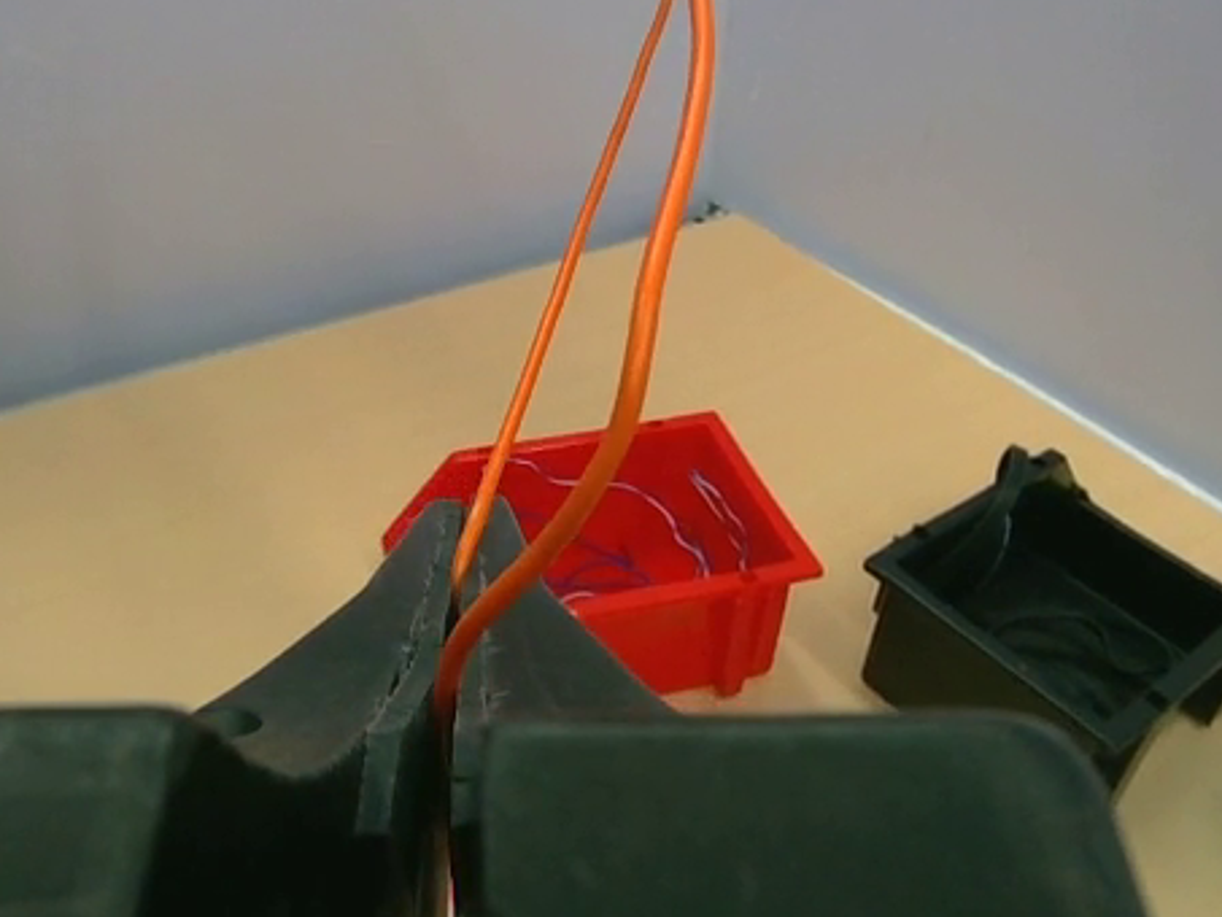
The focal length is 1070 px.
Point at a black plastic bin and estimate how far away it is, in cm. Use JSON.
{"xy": [1023, 605], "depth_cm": 54.0}
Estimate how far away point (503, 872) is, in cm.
3.1
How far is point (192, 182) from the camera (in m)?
0.718
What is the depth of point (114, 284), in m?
0.728
